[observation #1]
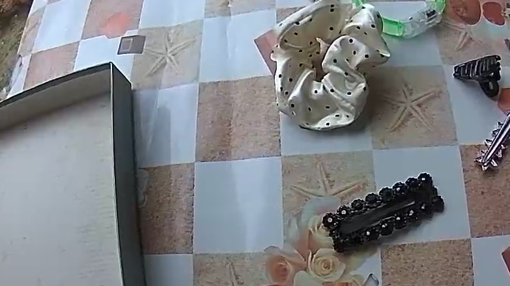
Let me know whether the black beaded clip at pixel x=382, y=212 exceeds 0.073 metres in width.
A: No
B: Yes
A: No
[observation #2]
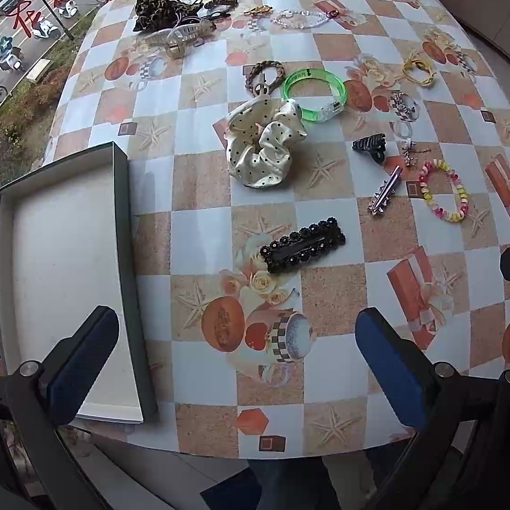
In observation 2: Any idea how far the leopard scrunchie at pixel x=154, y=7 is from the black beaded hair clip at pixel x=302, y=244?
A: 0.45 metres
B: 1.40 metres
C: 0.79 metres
A: 0.45 metres
